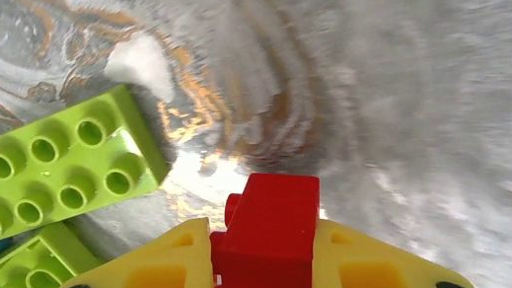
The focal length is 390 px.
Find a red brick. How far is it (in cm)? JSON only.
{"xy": [273, 234], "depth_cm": 8.0}
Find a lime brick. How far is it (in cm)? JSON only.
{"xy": [51, 160], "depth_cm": 10.8}
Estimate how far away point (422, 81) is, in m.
0.103
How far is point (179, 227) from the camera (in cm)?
8.5
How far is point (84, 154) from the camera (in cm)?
11.0
